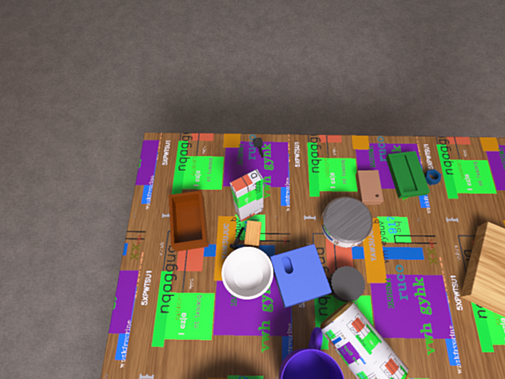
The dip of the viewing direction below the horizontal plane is 66°.
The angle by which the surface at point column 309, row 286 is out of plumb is 90°.
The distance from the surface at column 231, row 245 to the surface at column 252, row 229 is 0.046 m.
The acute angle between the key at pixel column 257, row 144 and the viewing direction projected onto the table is 10°.
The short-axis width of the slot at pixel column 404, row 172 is 0.027 m.
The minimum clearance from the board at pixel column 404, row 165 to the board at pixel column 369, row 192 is 0.030 m.
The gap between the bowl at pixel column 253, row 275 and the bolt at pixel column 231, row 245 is 0.013 m.
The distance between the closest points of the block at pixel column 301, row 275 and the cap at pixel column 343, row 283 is 0.006 m.
